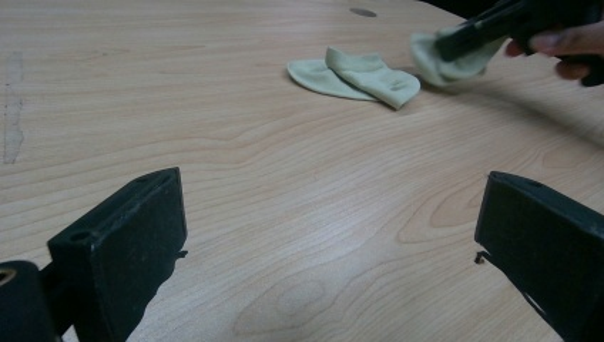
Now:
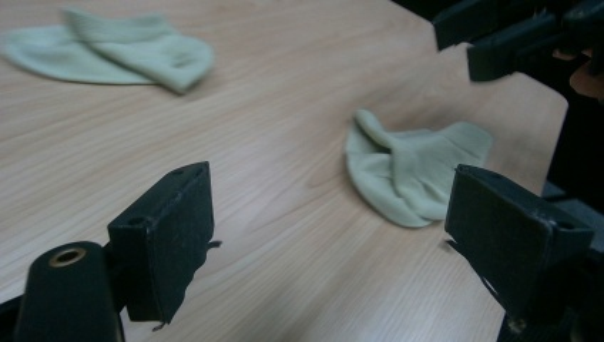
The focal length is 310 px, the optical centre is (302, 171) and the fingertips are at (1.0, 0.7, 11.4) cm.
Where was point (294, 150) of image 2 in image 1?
[488, 159]
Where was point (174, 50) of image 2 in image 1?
[389, 79]
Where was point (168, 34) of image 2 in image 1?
[383, 68]
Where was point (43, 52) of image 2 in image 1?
[309, 74]
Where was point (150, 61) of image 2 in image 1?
[375, 85]
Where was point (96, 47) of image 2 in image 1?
[340, 73]
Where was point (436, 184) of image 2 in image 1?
out of view
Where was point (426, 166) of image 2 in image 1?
out of view
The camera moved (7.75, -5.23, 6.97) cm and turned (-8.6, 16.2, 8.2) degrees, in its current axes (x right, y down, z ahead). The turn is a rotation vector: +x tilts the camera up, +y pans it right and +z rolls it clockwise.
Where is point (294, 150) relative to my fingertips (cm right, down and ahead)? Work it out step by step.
Match in image 1: (488, 159)
Lens distortion: small
Corrected for the turn = (488, 159) rotated by (8.6, -16.2, -8.2) degrees = (380, 97)
Parallax in x = 380 − 294 = 86 px
Pixels from centre = 380 − 302 = 78 px
Depth = (focal length × move right − pixels from centre × move ahead) / parallax = (310 × 7.75 − 78 × 6.97) / 86 = (2402.5 − 543.66) / 86 = 1858.84 / 86 = 21.6 cm
Right of the camera = (x − centre x) × depth / focal length = (294 − 302) × 21.6 / 310 = -0.6 cm
Down from the camera = (y − centre y) × depth / focal length = (150 − 171) × 21.6 / 310 = -1.5 cm
Offset = (right, down, depth) − fingertips = (-0.6, -1.5, 21.6) − (1.0, 0.7, 11.4) = (-1.6, -2.2, 10.2) cm
Would closing now pinch that exact spot? no
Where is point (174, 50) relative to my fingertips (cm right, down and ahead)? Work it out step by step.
Match in image 1: (389, 79)
Lens distortion: small
Corrected for the turn = (389, 79) rotated by (8.6, -16.2, -8.2) degrees = (284, 24)
Parallax in x = 284 − 174 = 110 px
Pixels from centre = 284 − 302 = -18 px
Depth = (focal length × move right − pixels from centre × move ahead) / parallax = (310 × 7.75 − (-18) × 6.97) / 110 = (2402.5 − (-125.46)) / 110 = 2527.96 / 110 = 23.0 cm
Right of the camera = (x − centre x) × depth / focal length = (174 − 302) × 23.0 / 310 = -9.5 cm
Down from the camera = (y − centre y) × depth / focal length = (50 − 171) × 23.0 / 310 = -9.0 cm
Offset = (right, down, depth) − fingertips = (-9.5, -9.0, 23.0) − (1.0, 0.7, 11.4) = (-10.5, -9.7, 11.6) cm
Would closing now pinch that exact spot? no
